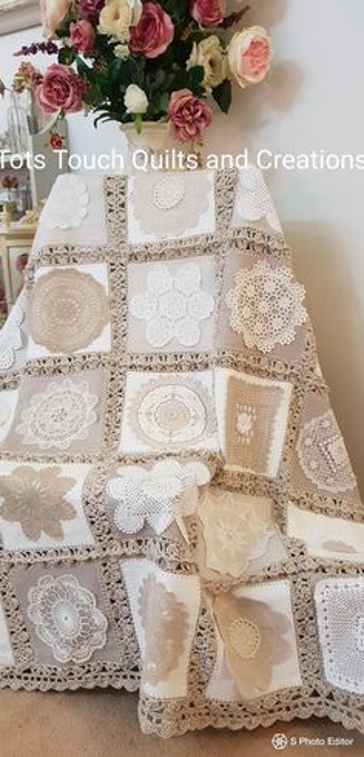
> How far should the jaws open to grab the cream rose at <250, 56> (cm)? Number only.
10
> Quick one: the quilt square at <162, 625> or the embroidered doily at <161, 629>, which is bigger?
quilt square
> Can I get the width of the white lace doily at <266, 306> (cm)? Number only.
20
